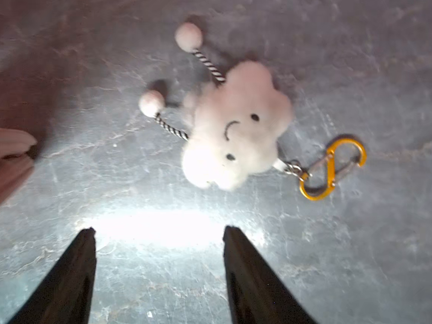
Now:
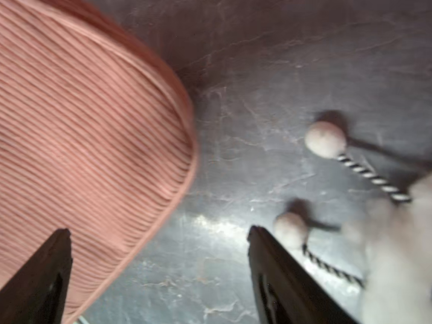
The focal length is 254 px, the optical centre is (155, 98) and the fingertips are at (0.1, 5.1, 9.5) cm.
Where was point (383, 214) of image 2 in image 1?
[209, 89]
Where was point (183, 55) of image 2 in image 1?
[38, 19]
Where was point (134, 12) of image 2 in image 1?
out of view
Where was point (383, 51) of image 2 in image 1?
[185, 1]
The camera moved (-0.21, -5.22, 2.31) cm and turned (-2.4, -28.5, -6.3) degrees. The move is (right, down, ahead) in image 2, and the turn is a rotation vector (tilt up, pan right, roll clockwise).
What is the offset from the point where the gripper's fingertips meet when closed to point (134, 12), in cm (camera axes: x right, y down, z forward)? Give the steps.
Same point in image 1: out of view, so can't triangulate
Estimated depth ~ 30.7 cm
Right of the camera ~ -2.5 cm
Down from the camera ~ -9.8 cm
Offset = (right, down, depth) - fingertips = (-2.5, -9.8, 30.7) - (0.1, 5.1, 9.5) = (-2.6, -14.9, 21.2) cm
Between the fingers? no
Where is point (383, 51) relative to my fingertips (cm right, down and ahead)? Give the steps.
Same point in image 1: (185, 1)
Lens distortion: small, but non-square pixels can throw off triangulation
Estimated depth ~ 15.6 cm
Right of the camera ~ 14.0 cm
Down from the camera ~ -2.7 cm
Offset = (right, down, depth) - fingertips = (14.0, -2.7, 15.6) - (0.1, 5.1, 9.5) = (13.9, -7.8, 6.1) cm
Between the fingers? no
